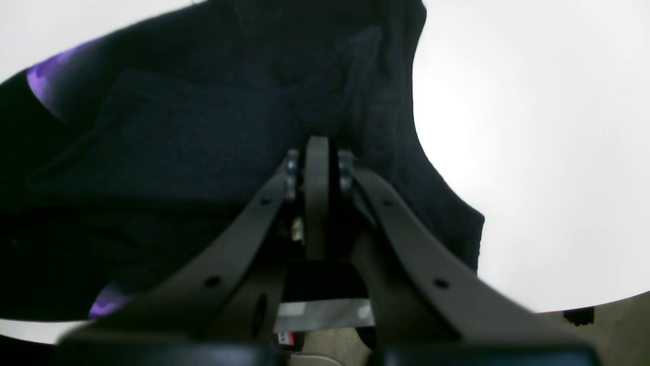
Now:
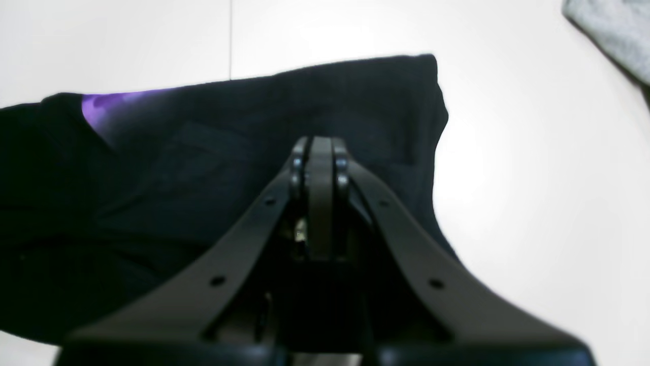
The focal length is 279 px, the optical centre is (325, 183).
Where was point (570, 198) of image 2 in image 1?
[599, 26]
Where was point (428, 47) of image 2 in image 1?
out of view
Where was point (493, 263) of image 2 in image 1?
[505, 113]
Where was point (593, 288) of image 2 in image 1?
[624, 129]
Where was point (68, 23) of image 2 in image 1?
out of view
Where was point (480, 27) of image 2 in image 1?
out of view
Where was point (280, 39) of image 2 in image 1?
out of view
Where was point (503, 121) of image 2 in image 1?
out of view
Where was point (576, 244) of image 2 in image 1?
[604, 80]
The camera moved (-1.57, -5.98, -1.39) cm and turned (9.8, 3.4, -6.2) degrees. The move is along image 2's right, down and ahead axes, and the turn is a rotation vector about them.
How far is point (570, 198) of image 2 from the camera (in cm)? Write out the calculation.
In image 1: (599, 26)
Lens distortion: small
With the camera's turn undone = (599, 26) rotated by (-9.8, -3.4, 6.2) degrees = (563, 115)
Disparity in y = 115 - 198 = -83 px
Pixels from centre = 115 - 183 = -68 px
Depth = (focal length * move down - pixels from centre * move ahead) / disparity = (279 * (-5.98) - (-68) * (-1.39)) / (-83) = (-1668.42 - 94.52) / (-83) = -1762.94 / (-83) = 21.2 cm
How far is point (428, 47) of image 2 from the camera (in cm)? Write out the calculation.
In image 1: out of view, so can't triangulate
Depth ~ 22.0 cm
